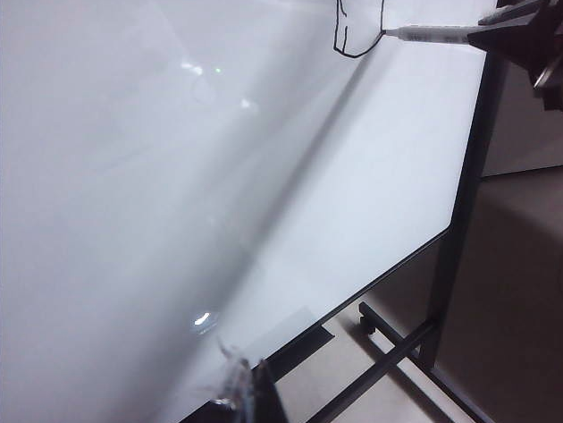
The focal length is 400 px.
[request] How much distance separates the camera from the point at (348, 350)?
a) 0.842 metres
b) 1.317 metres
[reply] b
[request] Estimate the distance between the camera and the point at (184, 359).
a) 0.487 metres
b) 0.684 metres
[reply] a
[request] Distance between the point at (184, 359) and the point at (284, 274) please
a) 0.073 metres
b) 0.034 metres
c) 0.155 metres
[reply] c
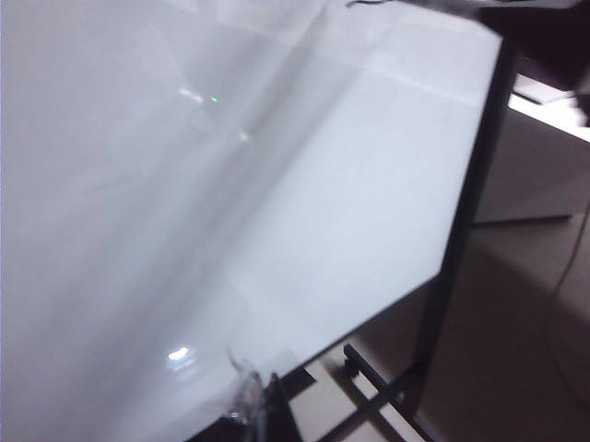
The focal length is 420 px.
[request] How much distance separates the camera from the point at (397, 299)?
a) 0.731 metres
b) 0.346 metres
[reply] a
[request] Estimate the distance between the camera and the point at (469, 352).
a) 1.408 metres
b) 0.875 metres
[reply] a
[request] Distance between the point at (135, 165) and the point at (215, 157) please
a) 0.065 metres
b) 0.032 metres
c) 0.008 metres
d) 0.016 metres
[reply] a
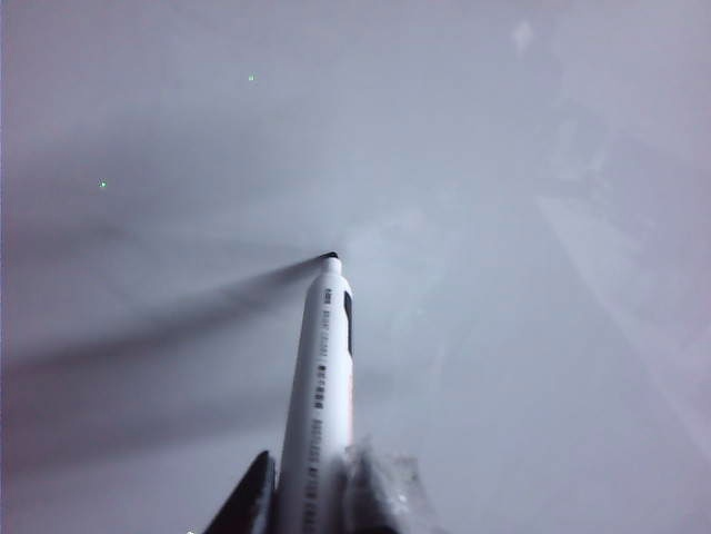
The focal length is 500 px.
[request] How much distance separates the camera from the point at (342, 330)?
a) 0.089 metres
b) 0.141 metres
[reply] b
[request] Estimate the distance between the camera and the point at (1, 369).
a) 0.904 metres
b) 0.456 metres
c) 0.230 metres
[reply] c
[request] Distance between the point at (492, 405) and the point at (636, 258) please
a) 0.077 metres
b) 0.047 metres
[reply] a
